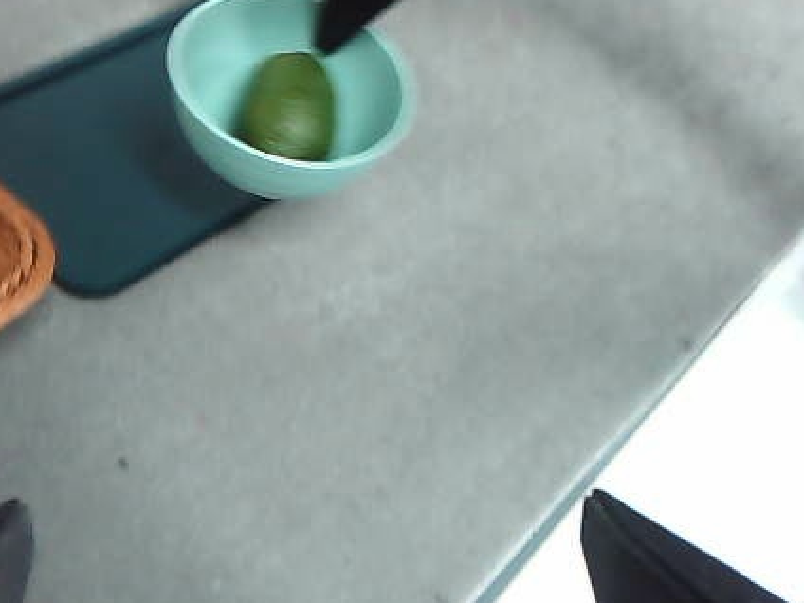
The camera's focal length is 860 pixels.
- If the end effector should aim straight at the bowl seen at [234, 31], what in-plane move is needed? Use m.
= 0.046 left, then 0.048 up
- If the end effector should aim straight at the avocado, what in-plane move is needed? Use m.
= 0.013 left, then 0.013 up
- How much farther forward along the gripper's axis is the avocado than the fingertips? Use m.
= 0.402
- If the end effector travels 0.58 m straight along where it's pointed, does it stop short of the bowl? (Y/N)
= N.
